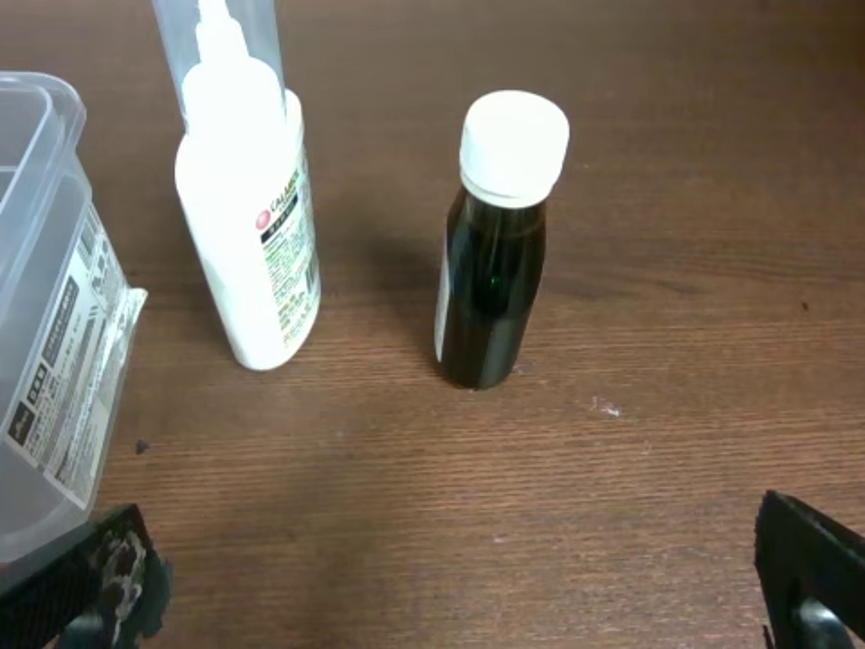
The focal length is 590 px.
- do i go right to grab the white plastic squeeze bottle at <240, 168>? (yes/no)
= No
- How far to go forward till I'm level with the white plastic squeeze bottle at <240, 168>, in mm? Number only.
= 99
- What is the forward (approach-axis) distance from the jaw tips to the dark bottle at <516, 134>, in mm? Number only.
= 98
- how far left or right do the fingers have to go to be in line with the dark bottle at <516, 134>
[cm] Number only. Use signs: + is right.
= +2.4
